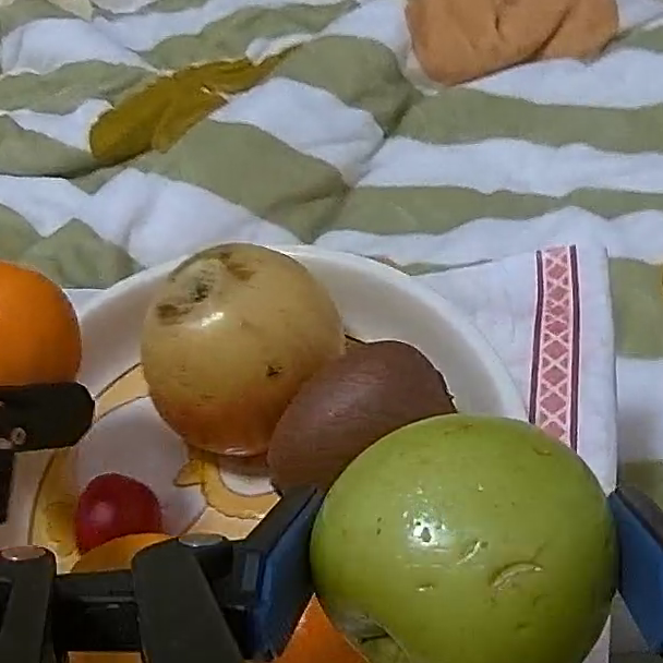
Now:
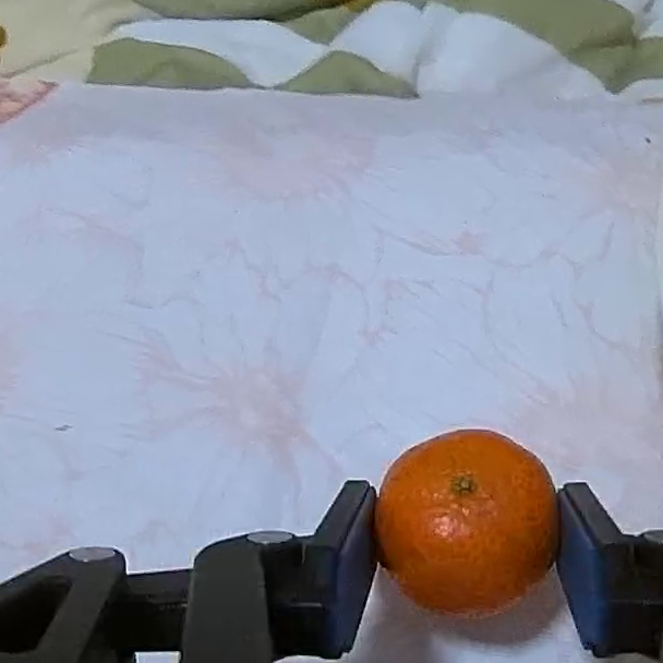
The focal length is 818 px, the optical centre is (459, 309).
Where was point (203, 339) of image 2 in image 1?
out of view
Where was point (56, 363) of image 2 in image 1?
out of view
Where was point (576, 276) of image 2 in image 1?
out of view
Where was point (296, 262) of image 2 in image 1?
out of view
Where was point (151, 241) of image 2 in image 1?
out of view
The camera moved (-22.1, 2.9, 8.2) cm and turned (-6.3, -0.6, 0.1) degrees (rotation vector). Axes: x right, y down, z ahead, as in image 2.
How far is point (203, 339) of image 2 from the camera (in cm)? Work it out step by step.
Match in image 1: out of view, so can't triangulate
Depth ≈ 21.8 cm
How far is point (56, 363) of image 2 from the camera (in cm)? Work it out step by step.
Match in image 1: out of view, so can't triangulate
Depth ≈ 21.6 cm
